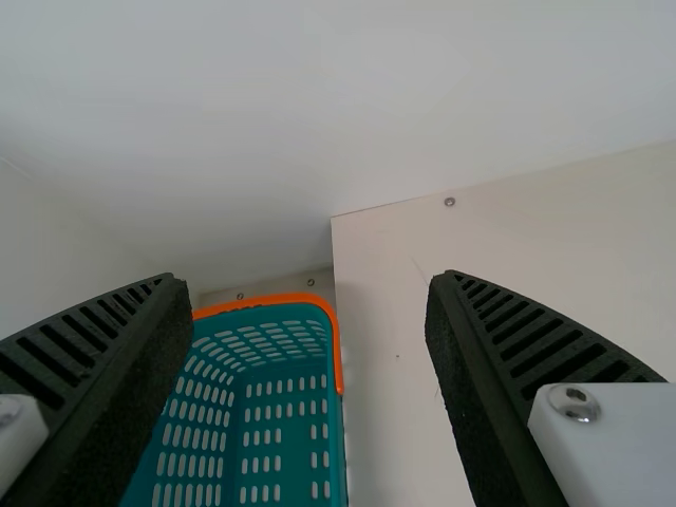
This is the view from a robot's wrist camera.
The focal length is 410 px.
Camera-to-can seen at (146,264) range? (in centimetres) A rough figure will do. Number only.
Can not visible.
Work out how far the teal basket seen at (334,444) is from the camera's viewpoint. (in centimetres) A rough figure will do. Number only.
42
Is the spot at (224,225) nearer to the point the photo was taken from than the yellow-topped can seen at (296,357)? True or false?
No yellow-topped can in this image.
